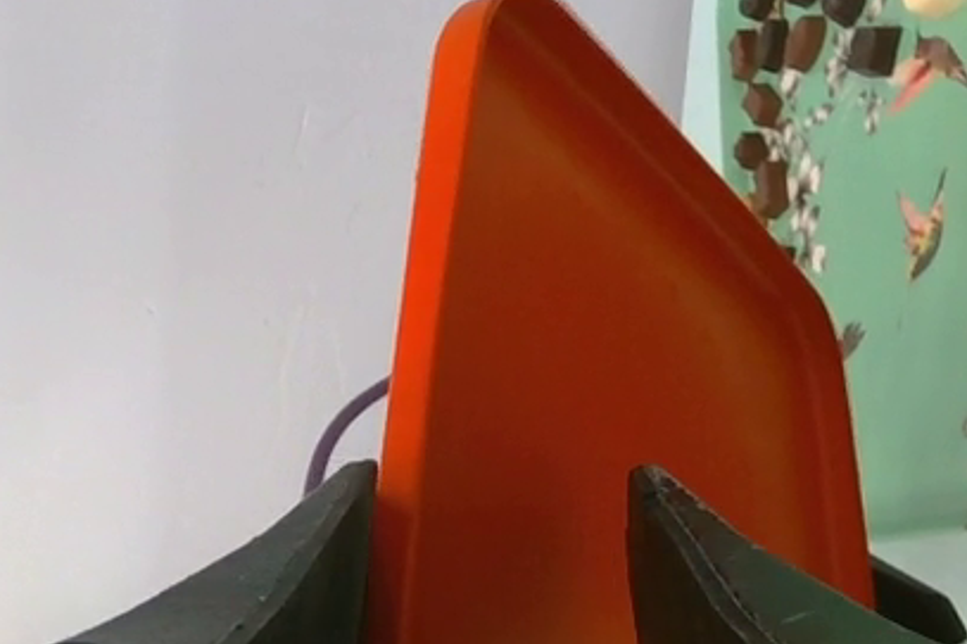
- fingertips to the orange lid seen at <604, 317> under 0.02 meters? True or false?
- False
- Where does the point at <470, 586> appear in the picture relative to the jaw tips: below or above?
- Below
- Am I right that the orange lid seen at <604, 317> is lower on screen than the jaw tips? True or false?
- False
